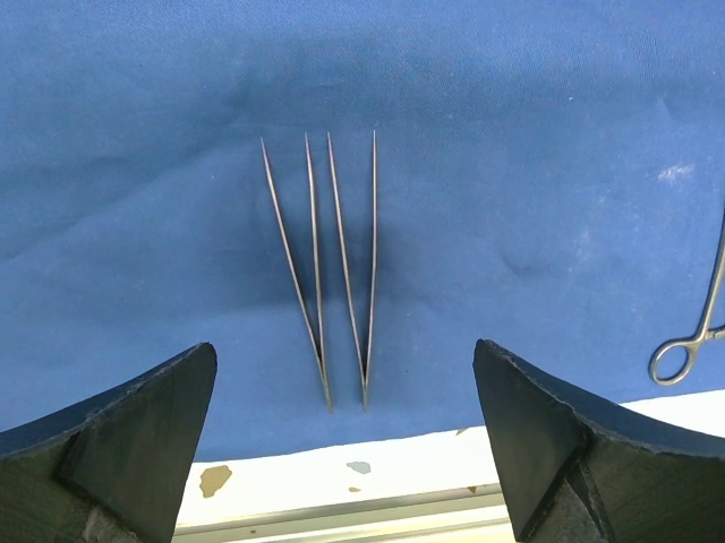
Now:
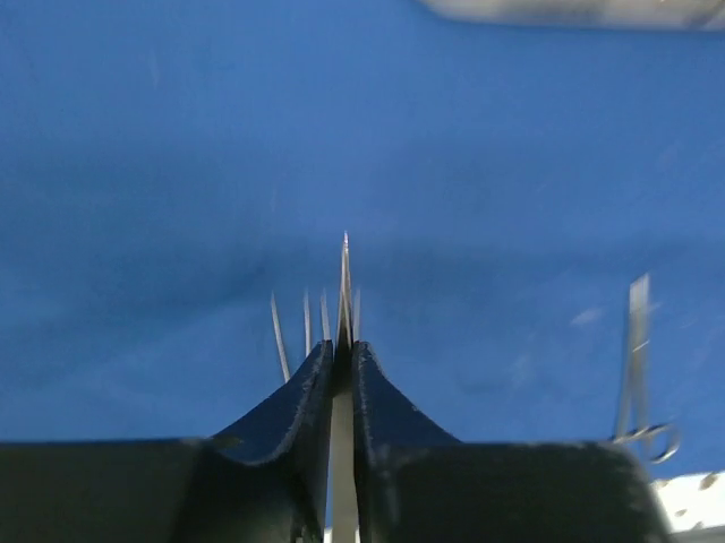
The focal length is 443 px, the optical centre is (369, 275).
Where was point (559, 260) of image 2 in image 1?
[643, 88]
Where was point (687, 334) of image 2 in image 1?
out of view
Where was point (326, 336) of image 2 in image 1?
[336, 198]
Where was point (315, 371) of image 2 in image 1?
on the gripper
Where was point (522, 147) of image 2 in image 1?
out of view
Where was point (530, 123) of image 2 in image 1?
out of view
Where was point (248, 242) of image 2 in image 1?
[224, 61]
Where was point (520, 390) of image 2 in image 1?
[581, 273]
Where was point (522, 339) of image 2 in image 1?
[588, 204]
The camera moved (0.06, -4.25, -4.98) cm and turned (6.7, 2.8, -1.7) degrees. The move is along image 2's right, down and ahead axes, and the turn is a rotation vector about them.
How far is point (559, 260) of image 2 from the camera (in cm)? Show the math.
In image 1: (643, 88)
Lens distortion: small
Corrected for the turn = (643, 88) rotated by (-6.7, -2.8, 1.7) degrees = (608, 158)
Shift in y = 158 - 260 = -102 px
Pixels from centre = 158 - 275 = -117 px
Depth = (focal length · move down - pixels from centre · move ahead) / shift = (443 · (-4.25) - (-117) · (-4.98)) / (-102) = (-1882.75 - 582.66) / (-102) = -2465.41 / (-102) = 24.2 cm
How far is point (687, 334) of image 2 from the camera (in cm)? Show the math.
In image 1: out of view, so can't triangulate
Depth ≈ 27.0 cm
